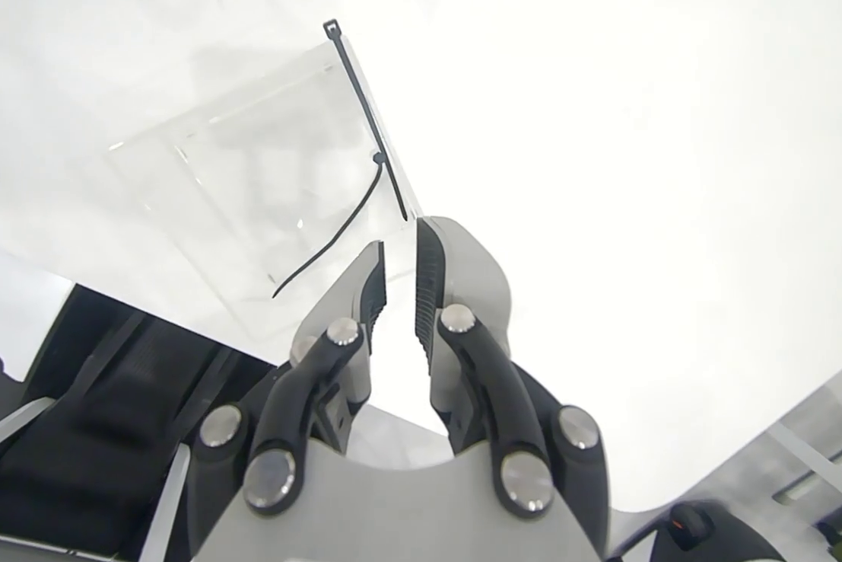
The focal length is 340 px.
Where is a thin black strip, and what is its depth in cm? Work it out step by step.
Position in the image: (332, 28)
Edge pixels: (329, 20), (407, 218)
Size in the image = √((407 − 329)² + (218 − 20)²) = 213 px
Real size ≈ 9.8 cm
Distance from the camera = focal length × real size ÷ size in the image = 340 × 9.8 ÷ 213 = 15.6 cm
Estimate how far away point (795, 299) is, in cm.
24.6
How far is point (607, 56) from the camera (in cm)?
16.7
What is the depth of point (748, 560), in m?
1.246
